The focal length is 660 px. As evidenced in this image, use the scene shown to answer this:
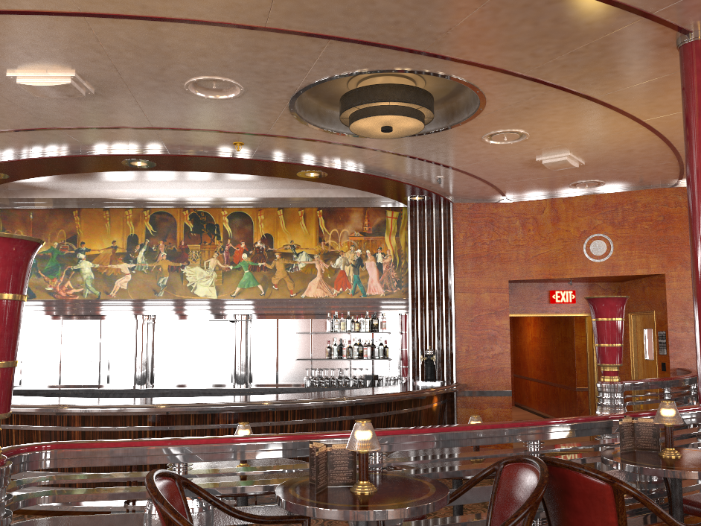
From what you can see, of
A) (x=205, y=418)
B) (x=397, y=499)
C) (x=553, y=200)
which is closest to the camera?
(x=397, y=499)

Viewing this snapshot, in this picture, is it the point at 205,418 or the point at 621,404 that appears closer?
the point at 621,404

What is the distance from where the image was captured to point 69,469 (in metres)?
6.41

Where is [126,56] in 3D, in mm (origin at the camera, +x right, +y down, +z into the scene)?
(-1546, -1422, 4572)

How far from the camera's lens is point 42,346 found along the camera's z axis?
31.5ft

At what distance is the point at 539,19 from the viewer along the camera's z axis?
13.3 ft

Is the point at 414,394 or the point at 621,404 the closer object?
the point at 621,404

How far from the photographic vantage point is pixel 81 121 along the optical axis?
5.95m

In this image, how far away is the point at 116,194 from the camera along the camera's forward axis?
31.4 feet

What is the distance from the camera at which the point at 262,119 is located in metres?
5.91

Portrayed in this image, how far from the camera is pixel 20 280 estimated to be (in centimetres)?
228

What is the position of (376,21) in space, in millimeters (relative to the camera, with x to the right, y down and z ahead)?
(158, -1486, 4079)

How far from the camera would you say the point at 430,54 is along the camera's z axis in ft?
14.9

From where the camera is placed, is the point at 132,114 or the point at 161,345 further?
the point at 161,345

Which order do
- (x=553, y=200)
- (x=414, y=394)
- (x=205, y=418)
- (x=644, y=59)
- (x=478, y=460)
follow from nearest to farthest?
(x=478, y=460)
(x=644, y=59)
(x=205, y=418)
(x=414, y=394)
(x=553, y=200)

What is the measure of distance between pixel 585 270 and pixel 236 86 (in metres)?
5.58

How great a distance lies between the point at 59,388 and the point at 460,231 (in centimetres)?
602

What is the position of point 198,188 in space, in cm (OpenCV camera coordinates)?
(-219, -107, 950)

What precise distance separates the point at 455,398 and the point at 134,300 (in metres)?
4.73

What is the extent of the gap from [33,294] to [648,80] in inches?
328

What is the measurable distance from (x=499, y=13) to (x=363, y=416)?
4.64m

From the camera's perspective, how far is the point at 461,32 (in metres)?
4.23

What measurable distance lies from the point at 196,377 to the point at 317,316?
76.9 inches
